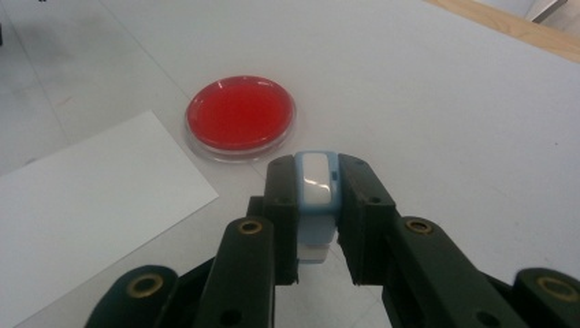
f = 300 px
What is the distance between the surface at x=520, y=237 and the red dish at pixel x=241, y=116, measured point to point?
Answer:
188 mm
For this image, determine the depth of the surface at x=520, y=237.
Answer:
169 mm
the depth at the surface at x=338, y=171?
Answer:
95 mm
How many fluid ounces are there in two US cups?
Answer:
16 fluid ounces
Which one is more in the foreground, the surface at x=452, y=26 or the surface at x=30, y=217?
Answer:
the surface at x=30, y=217
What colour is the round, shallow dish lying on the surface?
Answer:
Red
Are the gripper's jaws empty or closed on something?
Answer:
They are closed on something.
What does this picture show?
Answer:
A dark gripper holds a small blue and white object above a pale surface, with a round red dish and a white sheet nearby.
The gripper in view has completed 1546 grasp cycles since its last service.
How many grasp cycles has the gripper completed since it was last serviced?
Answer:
1546 cycles
